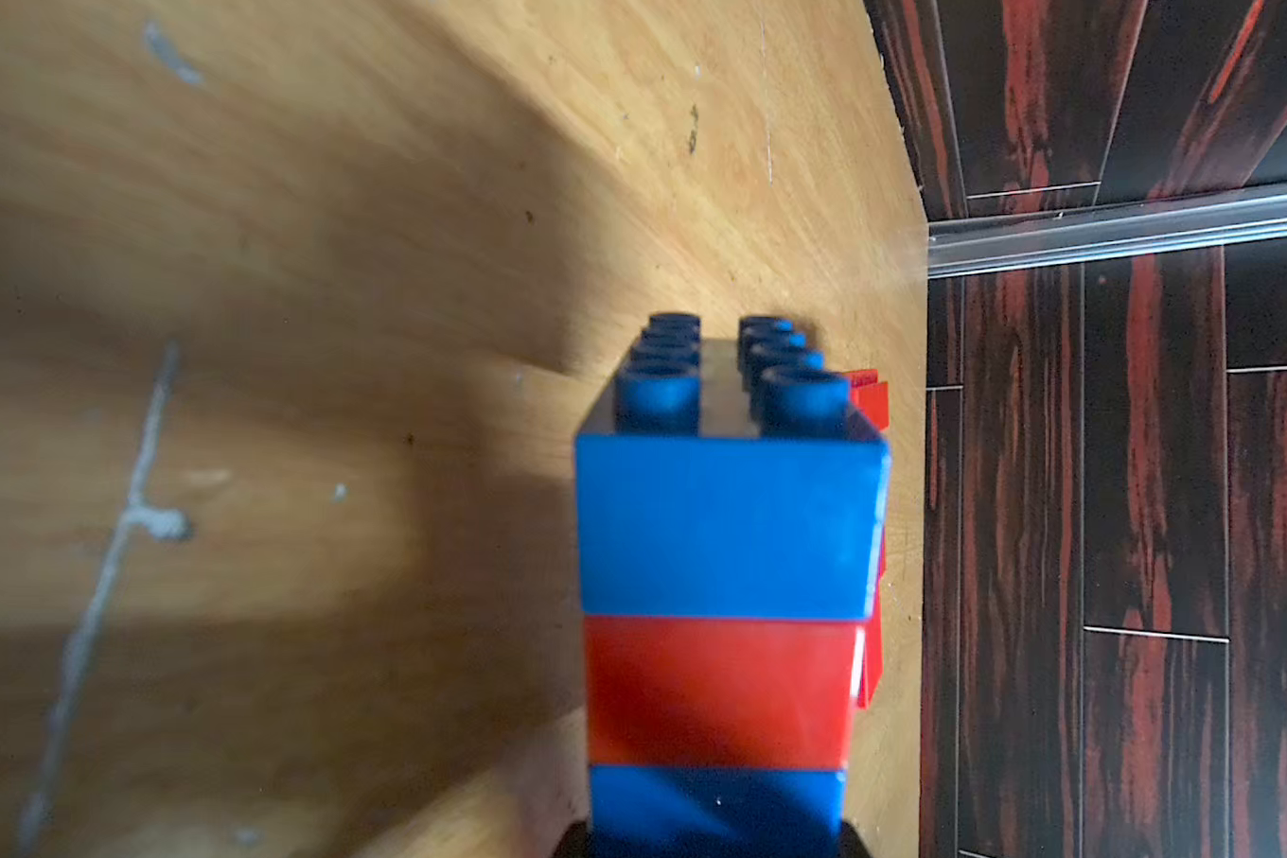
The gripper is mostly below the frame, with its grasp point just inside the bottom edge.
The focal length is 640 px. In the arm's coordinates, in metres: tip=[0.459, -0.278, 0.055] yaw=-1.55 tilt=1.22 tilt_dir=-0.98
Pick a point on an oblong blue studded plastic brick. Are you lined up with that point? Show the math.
Oblong blue studded plastic brick: pixel (653, 385)
Where the gripper would land if lowered vertically: (496, 803)
Offset right in the picture ≈ -0.030 m, ignoring height (the point only appears right of the landing spot because of the viewpoint)
Offset up in the picture ≈ 0.060 m
Picture right, in the arm's axes = (cos(yaw), sin(yaw)) = (cos(-1.55), sin(-1.55)) = (0.021, -1.000)
Picture up, in the arm's axes = (-sin(yaw), cos(yaw)) = (1.000, 0.021)
Move = offset right × picture right + offset up × picture up = -0.030 × (0.021, -1.000) + 0.060 × (1.000, 0.021) = (0.059, 0.031) m
Goal = tip + move = (0.459, -0.278) + (0.059, 0.031) = (0.518, -0.247) m
Length of the move = √(0.059² + 0.031²) = 0.067 m
Lined up (within 0.02 m)? 0.067 ≥ 0.02, so no
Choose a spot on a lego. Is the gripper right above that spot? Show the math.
Lego: pixel (704, 692)
Where the gripper would land if lowered vertically: (496, 803)
Offset right in the picture ≈ -0.020 m, ignoring height (the point only appears right of the landing spot because of the viewpoint)
Offset up in the picture ≈ 0.026 m
Picture right, in the arm's axes = (cos(yaw), sin(yaw)) = (cos(-1.55), sin(-1.55)) = (0.021, -1.000)
Picture up, in the arm's axes = (-sin(yaw), cos(yaw)) = (1.000, 0.021)
Move = offset right × picture right + offset up × picture up = -0.020 × (0.021, -1.000) + 0.026 × (1.000, 0.021) = (0.026, 0.021) m
Goal = tip + move = (0.459, -0.278) + (0.026, 0.021) = (0.485, -0.257) m
Length of the move = √(0.026² + 0.021²) = 0.033 m
Lined up (within 0.02 m)? 0.033 ≥ 0.02, so no
